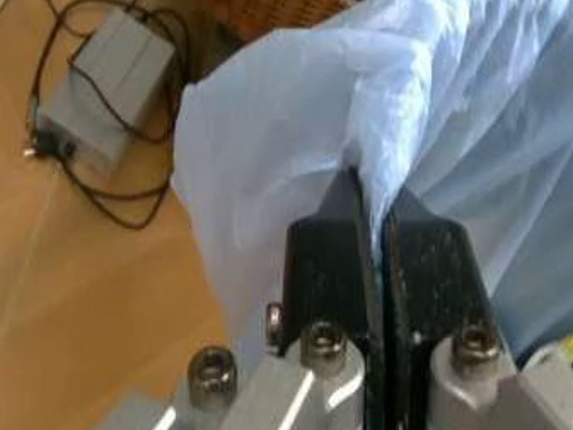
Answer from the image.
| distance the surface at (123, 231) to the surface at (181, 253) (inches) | 3.8 |
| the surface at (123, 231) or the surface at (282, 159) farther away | surface at (123, 231) |
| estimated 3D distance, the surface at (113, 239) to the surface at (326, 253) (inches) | 33.5 |
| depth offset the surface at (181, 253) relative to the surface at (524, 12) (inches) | 30.0 |
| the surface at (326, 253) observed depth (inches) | 4.1 |
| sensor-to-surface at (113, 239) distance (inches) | 35.7 |
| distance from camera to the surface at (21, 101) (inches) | 37.5 |
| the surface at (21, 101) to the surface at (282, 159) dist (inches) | 36.8 |
